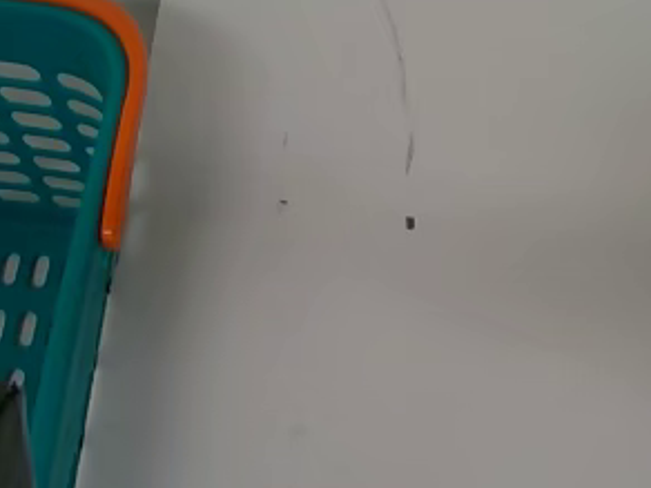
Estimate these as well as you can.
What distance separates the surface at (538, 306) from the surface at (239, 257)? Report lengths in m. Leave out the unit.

0.134

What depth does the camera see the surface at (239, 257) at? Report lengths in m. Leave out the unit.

0.391

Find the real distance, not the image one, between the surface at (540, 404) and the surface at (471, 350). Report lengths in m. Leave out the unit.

0.037

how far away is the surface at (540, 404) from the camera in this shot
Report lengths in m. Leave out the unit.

0.360

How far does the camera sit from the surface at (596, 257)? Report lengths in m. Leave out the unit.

0.388

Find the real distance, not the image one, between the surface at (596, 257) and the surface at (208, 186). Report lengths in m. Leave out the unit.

0.180

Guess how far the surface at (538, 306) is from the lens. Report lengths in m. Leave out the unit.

0.378

